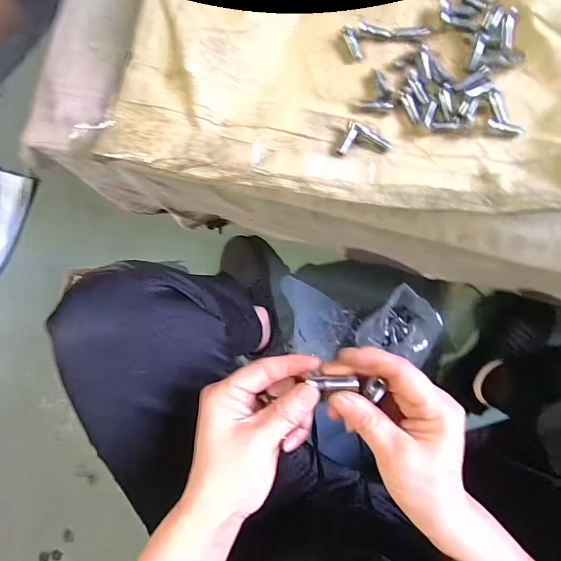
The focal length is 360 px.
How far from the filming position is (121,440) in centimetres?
29.4

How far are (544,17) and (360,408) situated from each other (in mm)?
443

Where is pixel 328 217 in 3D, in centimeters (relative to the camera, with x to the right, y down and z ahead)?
(5.7, -7.6, 43.3)

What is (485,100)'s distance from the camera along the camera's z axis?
0.380 m

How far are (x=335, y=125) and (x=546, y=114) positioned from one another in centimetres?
21.6

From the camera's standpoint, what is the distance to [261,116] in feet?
1.311

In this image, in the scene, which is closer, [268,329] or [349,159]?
[349,159]

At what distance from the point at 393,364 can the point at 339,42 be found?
370 mm

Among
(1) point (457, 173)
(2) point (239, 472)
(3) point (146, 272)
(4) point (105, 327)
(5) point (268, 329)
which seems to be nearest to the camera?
(2) point (239, 472)

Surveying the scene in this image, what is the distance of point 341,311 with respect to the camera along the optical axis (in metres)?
0.657

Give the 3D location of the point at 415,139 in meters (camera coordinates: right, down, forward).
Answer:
(0.148, -0.154, 0.393)

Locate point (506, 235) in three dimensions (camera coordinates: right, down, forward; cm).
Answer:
(24.3, -4.9, 38.9)

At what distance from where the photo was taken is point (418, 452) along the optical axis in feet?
0.722

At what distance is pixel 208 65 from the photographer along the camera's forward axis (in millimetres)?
393

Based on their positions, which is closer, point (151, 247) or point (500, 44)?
point (500, 44)

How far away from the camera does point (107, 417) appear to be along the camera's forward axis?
28.0cm

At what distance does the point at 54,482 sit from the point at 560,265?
1030 millimetres

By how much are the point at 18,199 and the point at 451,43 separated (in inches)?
33.03

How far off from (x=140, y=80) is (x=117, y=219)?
16.33 inches

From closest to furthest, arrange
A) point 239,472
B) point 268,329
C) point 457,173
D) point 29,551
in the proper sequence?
1. point 239,472
2. point 457,173
3. point 268,329
4. point 29,551

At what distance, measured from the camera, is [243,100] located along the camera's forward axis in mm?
401

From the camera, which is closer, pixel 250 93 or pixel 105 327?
pixel 105 327

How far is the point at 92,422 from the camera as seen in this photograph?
0.286 metres
